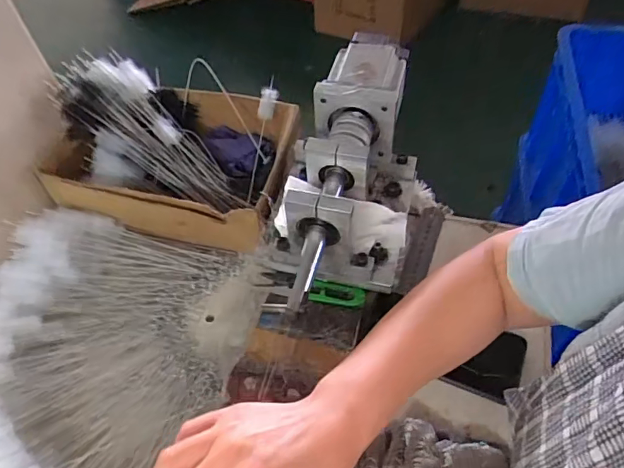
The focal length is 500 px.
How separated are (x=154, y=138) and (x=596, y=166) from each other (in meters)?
0.75

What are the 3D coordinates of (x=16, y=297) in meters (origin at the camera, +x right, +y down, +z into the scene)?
(-0.313, 0.067, 0.526)

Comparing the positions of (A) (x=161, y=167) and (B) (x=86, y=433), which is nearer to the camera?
(B) (x=86, y=433)

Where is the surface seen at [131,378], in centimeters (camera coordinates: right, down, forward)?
(-18.6, 14.8, 51.1)

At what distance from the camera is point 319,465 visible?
0.969 feet

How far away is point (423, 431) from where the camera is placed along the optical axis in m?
0.45

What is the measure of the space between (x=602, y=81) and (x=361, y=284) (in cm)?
60.9

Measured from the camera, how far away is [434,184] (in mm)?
1981

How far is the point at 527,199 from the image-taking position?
0.98m

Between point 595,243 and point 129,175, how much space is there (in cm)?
53.2

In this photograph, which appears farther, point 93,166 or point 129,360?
point 93,166

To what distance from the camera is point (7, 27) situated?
21.15 inches

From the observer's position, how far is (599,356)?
28.8 cm

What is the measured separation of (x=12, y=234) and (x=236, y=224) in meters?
0.25

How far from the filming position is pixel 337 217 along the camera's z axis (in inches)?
16.93

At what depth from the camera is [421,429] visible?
450 millimetres

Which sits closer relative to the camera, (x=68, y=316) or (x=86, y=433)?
(x=86, y=433)

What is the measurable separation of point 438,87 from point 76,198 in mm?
1530

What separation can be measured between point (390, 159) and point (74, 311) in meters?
0.38

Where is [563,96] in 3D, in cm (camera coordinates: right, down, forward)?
(43.3, -23.6, 85.4)

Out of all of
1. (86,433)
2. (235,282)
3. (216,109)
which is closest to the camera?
(86,433)

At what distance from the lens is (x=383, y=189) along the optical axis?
558 millimetres

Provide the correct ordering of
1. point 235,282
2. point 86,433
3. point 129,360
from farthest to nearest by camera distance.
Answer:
point 235,282
point 129,360
point 86,433
